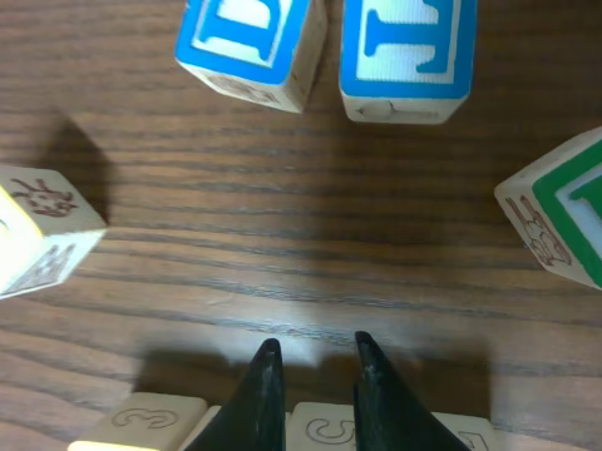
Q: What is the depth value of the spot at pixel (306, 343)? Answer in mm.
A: 133
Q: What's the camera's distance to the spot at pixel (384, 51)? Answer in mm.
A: 95
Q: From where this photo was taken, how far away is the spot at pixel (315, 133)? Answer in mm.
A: 129
